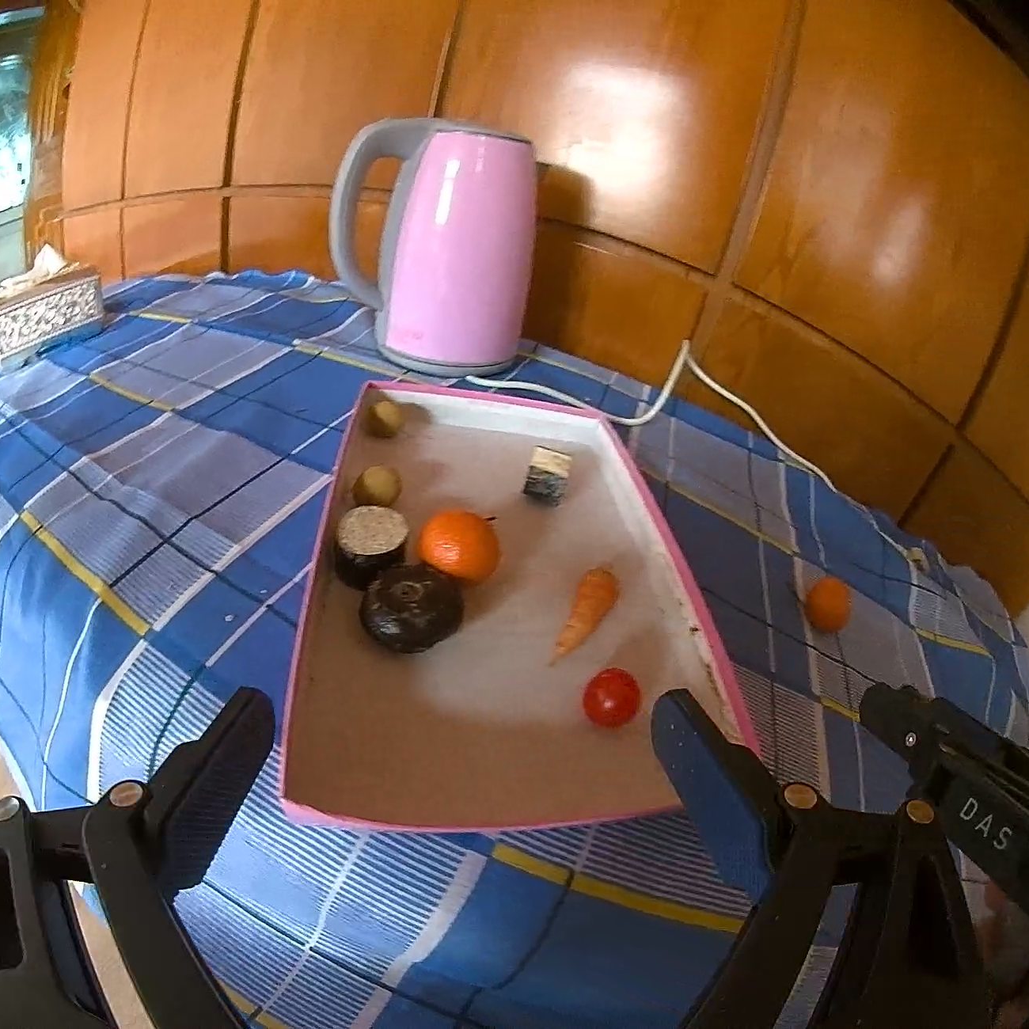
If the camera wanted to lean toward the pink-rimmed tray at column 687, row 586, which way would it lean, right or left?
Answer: right
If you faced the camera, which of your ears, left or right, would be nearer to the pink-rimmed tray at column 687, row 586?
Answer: left
